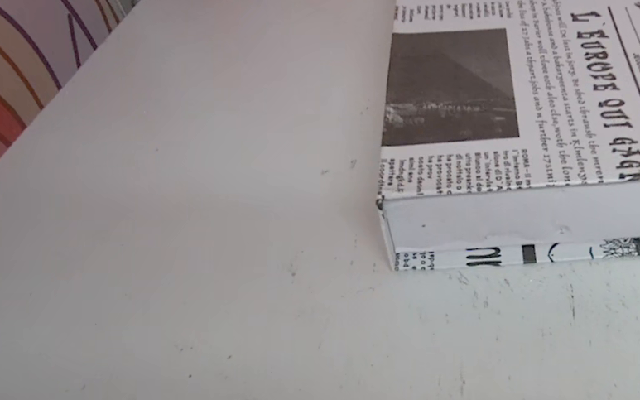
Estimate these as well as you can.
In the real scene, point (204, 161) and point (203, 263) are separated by 0.06 m, point to point.
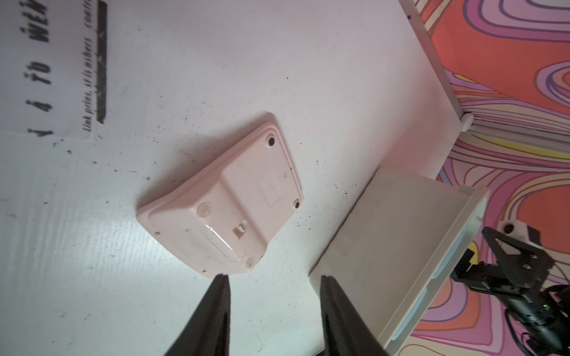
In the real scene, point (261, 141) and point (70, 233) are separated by 0.16 m, point to point.
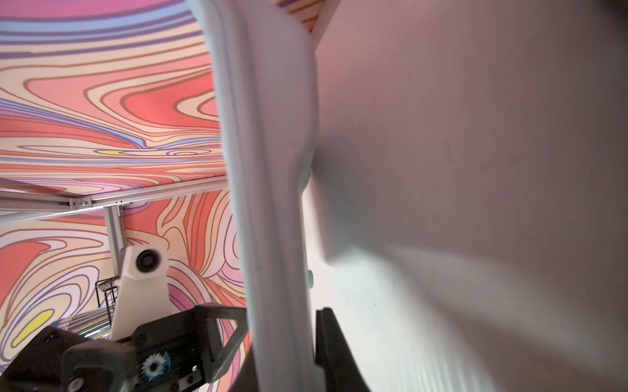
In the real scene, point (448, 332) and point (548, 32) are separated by 0.08 m, point to point.
